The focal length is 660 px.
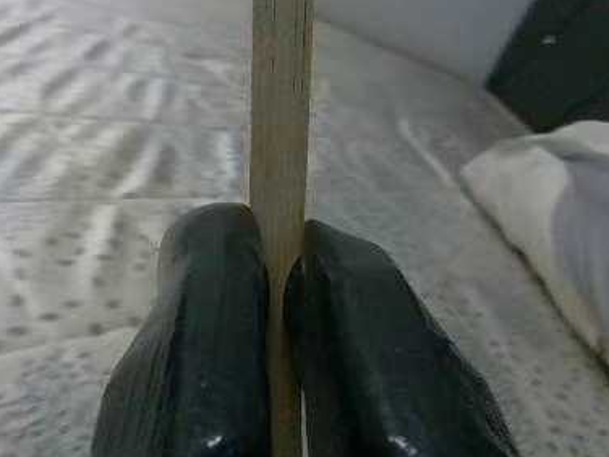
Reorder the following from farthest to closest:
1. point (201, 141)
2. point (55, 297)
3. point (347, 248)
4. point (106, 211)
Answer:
point (201, 141) → point (106, 211) → point (55, 297) → point (347, 248)

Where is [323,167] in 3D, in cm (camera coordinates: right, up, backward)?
(1.6, 5.6, -61.5)

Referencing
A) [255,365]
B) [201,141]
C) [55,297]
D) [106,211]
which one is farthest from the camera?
[201,141]

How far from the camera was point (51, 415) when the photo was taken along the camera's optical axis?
241 millimetres

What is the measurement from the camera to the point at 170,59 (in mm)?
690

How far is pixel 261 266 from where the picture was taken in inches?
3.23

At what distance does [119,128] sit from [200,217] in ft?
1.375

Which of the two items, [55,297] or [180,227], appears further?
[55,297]

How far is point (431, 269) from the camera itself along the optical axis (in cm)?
53.1

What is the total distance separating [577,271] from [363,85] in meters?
0.542

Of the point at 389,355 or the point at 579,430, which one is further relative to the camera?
the point at 579,430

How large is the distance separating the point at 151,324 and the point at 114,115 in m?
0.458

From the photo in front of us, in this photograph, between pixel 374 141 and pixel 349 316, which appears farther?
pixel 374 141

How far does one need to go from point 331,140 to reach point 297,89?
2.009ft

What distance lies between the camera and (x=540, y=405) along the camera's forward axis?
429mm

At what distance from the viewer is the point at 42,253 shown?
1.041 feet

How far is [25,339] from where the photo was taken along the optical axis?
265 millimetres

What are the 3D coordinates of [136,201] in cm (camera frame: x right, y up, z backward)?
(-10.5, 1.7, -40.4)

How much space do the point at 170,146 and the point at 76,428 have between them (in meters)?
0.291

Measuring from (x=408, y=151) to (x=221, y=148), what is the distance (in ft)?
1.077

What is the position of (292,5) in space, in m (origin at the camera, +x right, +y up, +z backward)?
(-0.002, 0.031, -0.091)

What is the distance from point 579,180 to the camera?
586mm

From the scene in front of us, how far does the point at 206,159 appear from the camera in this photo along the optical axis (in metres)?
0.507
